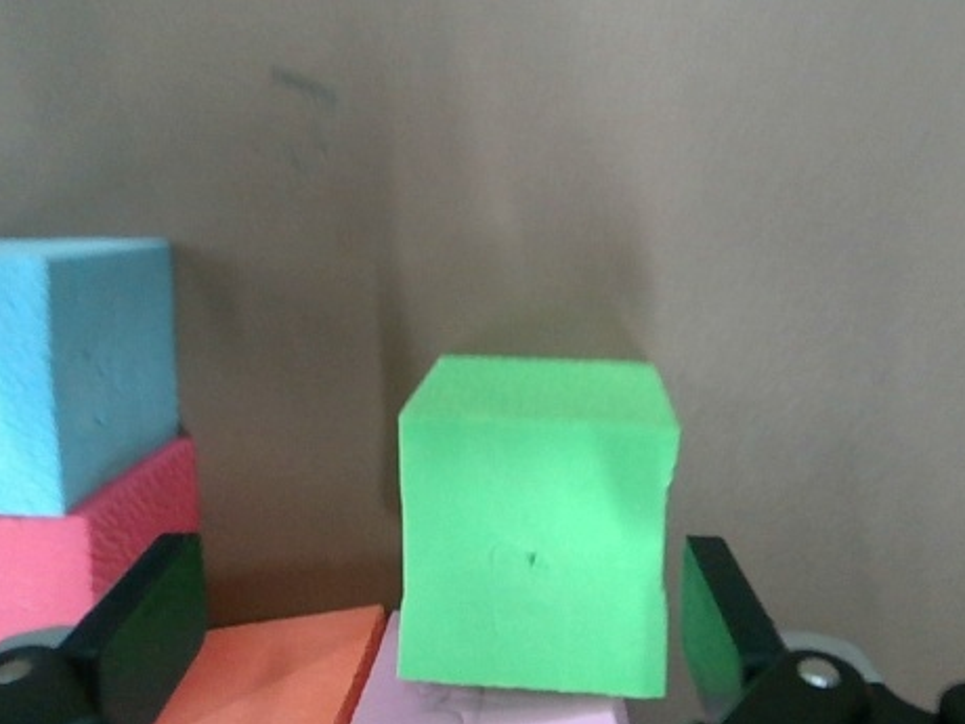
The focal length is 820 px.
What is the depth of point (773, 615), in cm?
23.0
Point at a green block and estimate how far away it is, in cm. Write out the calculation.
Pixel: (535, 460)
Endpoints: (404, 517), (664, 531)
Size in the image = √((664 − 404)² + (531 − 517)²) = 260 px
True size ≈ 4.9 cm
Depth = focal length × true size ÷ size in the image = 820 × 4.9 ÷ 260 = 15.5 cm
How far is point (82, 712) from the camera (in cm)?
9.1
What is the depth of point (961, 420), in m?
0.220
